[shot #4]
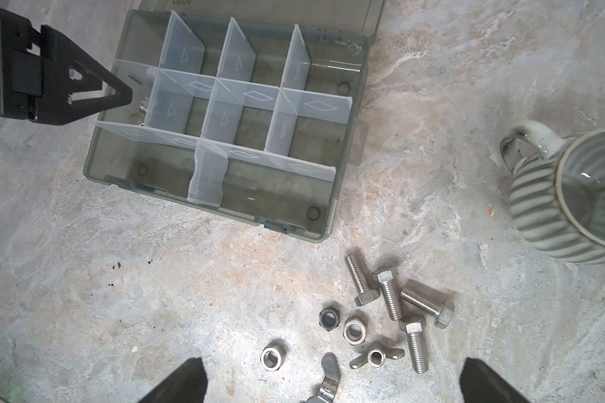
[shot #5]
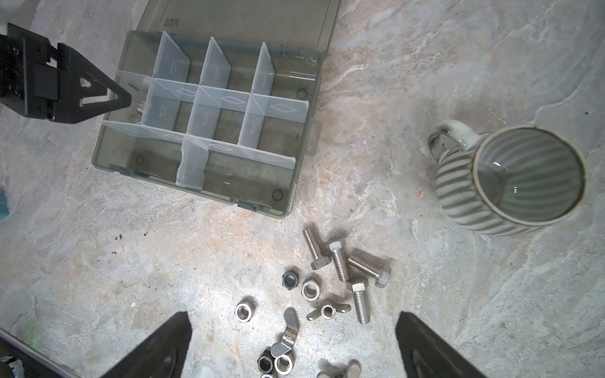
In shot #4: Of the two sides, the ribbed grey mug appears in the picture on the right.
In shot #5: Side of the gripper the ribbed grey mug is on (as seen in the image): right
